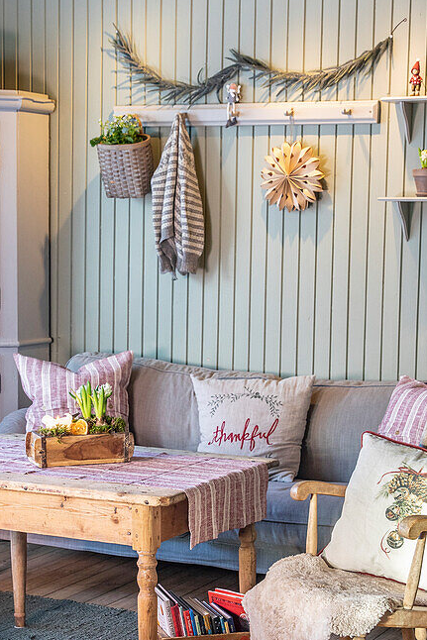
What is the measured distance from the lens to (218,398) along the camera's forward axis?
469 cm

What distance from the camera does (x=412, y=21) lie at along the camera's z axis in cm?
465

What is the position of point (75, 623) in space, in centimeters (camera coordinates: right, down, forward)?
(-51, 112, 399)

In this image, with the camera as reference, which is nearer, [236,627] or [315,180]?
[236,627]

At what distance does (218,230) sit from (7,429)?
52.5 inches

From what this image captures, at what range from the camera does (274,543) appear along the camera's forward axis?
4.26 metres

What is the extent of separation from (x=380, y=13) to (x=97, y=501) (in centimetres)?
265

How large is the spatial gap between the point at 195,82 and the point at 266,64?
38 cm

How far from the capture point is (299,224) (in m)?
4.91

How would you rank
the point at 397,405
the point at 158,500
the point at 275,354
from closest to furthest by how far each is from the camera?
the point at 158,500 → the point at 397,405 → the point at 275,354

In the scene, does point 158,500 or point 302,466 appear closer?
point 158,500

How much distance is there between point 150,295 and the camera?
530cm

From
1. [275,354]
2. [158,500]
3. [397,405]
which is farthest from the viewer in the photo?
[275,354]

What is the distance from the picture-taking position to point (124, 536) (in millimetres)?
3082

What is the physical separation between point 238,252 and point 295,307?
0.38 meters

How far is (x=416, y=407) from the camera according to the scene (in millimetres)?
4141

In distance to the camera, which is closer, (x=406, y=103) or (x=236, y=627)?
(x=236, y=627)

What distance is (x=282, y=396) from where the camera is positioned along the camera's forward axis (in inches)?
181

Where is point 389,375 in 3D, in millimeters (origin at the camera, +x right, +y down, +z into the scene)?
(774, 246, 4779)

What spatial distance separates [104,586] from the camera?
4510 millimetres

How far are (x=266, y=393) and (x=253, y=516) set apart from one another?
3.97 ft

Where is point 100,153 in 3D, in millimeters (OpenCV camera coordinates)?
(-530, -783, 5131)

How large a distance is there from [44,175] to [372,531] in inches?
121
